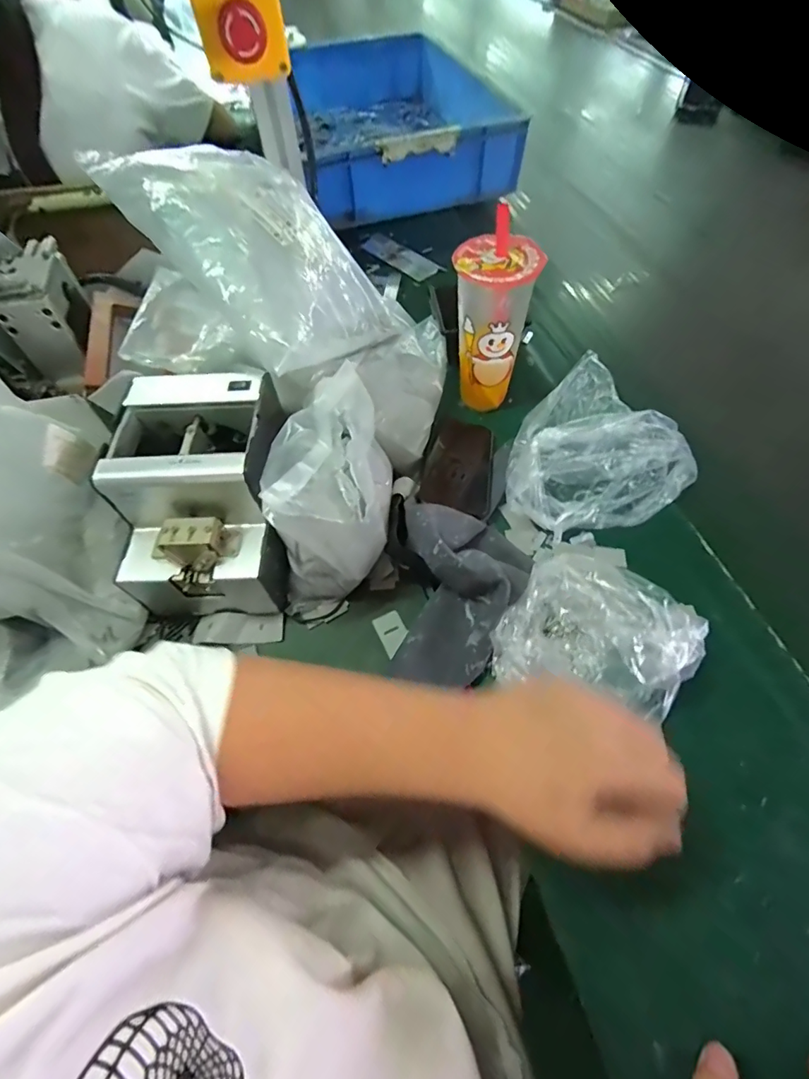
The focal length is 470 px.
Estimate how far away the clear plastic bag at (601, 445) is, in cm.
50.4
